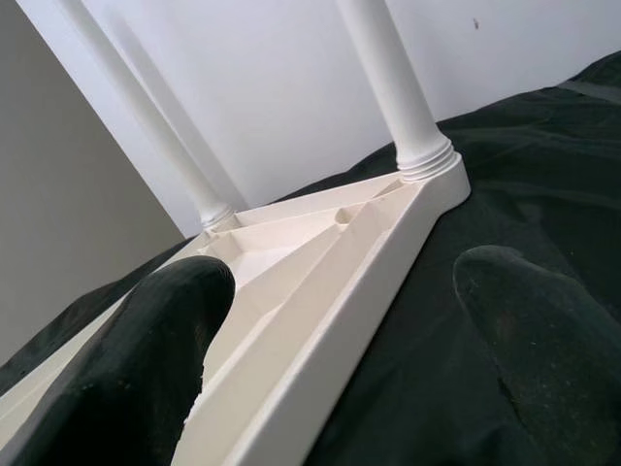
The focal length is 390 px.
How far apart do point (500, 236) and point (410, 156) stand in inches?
3.97

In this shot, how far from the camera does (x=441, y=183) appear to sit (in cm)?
32.3

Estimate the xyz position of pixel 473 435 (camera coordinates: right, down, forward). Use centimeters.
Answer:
(6.4, 8.1, 15.1)

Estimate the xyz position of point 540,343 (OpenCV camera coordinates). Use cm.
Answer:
(4.1, 2.1, 7.0)

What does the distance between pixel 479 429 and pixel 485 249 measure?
98 millimetres

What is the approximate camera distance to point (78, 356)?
0.062m

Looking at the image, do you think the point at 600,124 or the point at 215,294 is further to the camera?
the point at 600,124

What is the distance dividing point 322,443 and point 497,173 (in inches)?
10.99

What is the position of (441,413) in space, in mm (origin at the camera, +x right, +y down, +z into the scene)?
(56, 79, 167)

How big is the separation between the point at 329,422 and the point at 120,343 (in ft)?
0.504

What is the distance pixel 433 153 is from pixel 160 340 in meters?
0.296

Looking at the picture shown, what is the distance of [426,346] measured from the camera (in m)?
0.206

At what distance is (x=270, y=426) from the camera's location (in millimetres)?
166

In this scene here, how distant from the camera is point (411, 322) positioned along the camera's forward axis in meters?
0.227

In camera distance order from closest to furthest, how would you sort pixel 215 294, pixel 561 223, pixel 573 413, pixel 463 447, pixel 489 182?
pixel 573 413 → pixel 215 294 → pixel 463 447 → pixel 561 223 → pixel 489 182

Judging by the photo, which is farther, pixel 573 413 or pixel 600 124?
pixel 600 124

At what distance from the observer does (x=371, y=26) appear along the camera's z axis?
294mm

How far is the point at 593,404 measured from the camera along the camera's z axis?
0.199 ft

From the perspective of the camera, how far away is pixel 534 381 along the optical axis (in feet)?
0.238

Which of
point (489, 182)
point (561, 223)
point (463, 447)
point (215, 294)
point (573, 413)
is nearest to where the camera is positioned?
point (573, 413)

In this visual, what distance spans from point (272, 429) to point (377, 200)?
0.203 m

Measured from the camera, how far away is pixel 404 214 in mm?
282

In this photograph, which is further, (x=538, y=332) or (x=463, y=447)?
(x=463, y=447)
